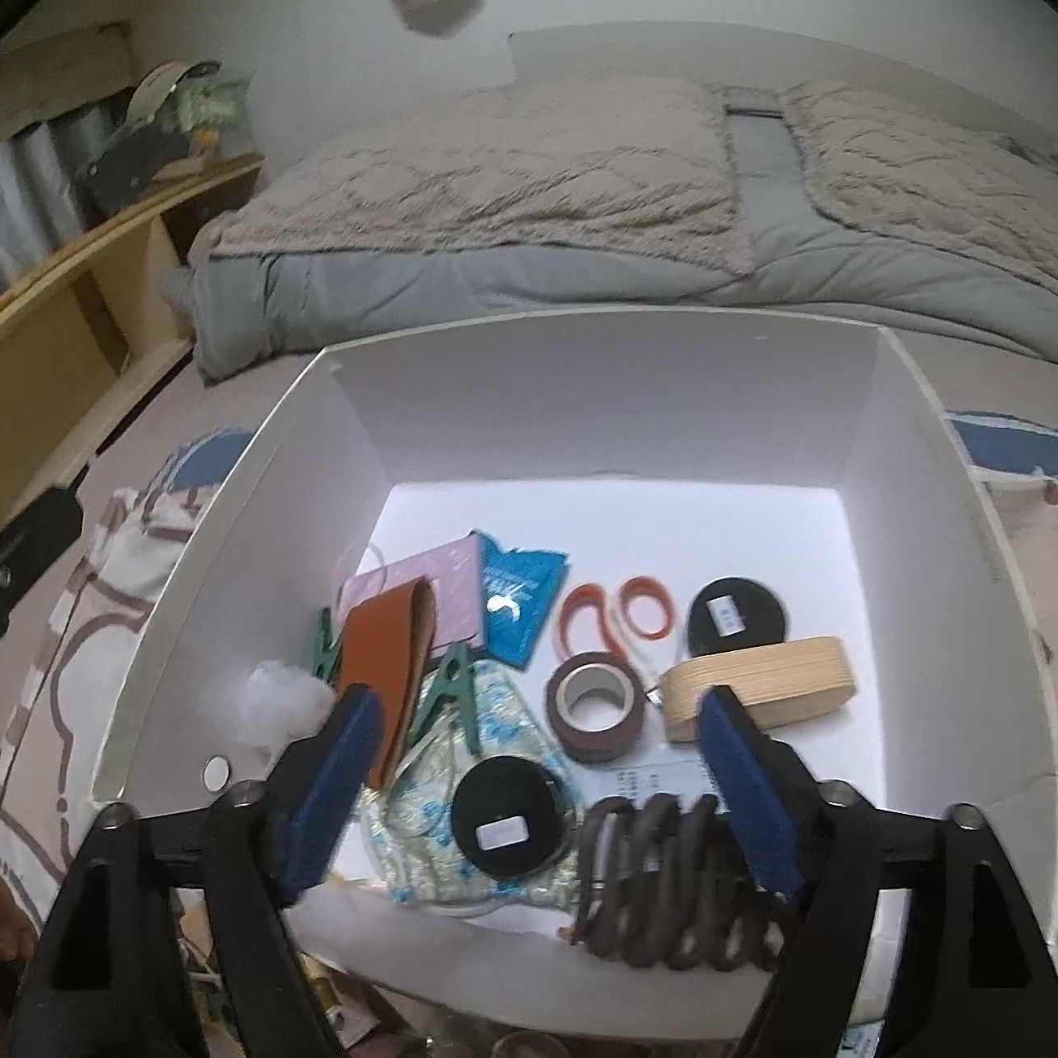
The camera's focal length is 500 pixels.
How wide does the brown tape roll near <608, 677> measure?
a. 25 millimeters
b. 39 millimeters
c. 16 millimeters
b
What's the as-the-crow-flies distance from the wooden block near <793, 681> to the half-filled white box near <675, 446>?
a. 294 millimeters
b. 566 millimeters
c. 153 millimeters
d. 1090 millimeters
c
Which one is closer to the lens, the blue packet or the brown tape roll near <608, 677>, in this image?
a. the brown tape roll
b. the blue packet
a
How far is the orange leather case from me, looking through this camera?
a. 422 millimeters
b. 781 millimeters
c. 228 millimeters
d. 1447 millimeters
c
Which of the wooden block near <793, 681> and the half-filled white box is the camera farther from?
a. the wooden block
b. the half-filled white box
b
